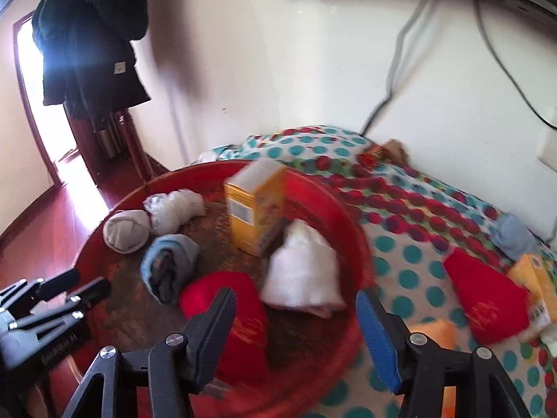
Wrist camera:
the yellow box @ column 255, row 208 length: 9.6 cm
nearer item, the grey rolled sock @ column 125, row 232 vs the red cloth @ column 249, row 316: The red cloth
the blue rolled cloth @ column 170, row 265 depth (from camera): 18.7 cm
